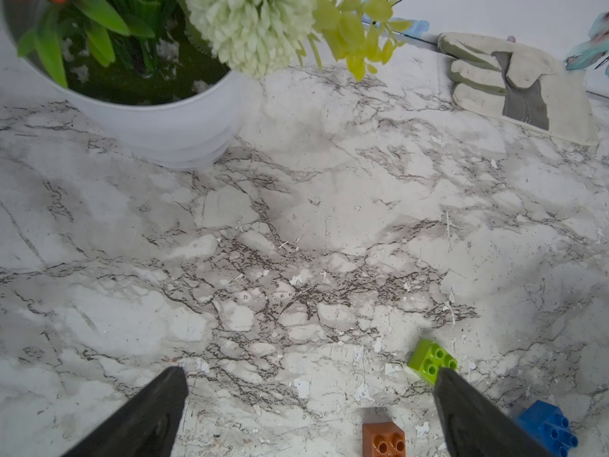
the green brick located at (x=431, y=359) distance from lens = 24.0cm
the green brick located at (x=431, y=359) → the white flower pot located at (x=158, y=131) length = 28.1cm
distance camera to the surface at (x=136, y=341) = 20.9cm
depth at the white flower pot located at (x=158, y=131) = 15.3cm
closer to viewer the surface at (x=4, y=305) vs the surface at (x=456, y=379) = the surface at (x=456, y=379)
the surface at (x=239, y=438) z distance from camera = 20.9cm
